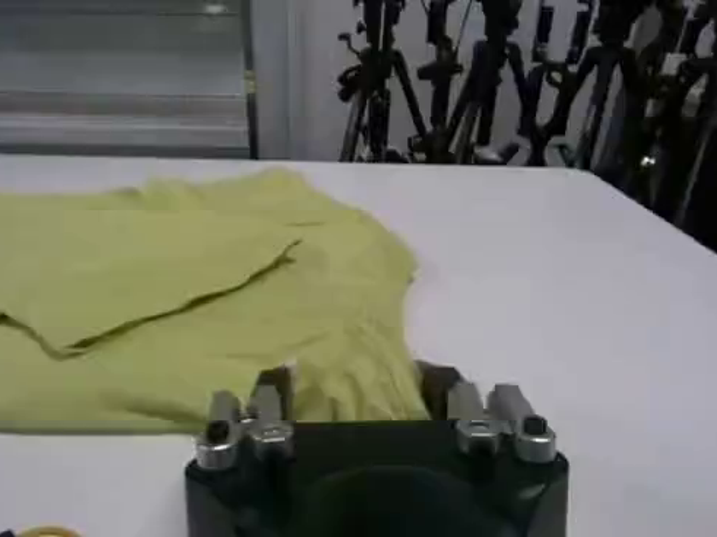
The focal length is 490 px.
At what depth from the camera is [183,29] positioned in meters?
1.259

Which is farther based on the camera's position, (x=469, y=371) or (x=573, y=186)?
(x=573, y=186)

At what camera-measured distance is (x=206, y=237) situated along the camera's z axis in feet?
1.206

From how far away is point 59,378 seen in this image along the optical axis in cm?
22.5

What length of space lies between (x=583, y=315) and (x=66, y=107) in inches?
51.24

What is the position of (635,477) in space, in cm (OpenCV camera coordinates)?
(10.9, 8.2, 18.8)

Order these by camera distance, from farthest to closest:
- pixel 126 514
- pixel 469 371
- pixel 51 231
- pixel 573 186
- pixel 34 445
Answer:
pixel 573 186
pixel 51 231
pixel 469 371
pixel 34 445
pixel 126 514

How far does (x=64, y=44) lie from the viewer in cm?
126.7

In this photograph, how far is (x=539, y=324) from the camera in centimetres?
28.5

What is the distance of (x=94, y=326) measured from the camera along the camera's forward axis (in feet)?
0.856

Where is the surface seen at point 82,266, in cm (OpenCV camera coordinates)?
(-18.8, -0.1, 32.4)

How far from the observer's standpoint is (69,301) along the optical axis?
0.283 metres

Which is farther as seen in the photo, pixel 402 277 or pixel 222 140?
pixel 222 140

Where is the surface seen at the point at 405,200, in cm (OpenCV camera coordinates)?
(4.5, -6.5, 47.0)

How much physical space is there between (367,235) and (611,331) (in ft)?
0.588

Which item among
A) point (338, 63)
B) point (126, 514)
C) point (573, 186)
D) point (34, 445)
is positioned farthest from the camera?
point (338, 63)

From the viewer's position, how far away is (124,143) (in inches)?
39.44

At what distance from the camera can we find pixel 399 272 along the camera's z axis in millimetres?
330

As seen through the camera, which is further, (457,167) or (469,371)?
(457,167)

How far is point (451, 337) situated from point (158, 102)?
1.222 m

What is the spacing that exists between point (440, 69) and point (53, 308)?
97.1 centimetres

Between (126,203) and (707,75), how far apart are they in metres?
1.291

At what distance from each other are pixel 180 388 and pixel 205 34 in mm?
1282
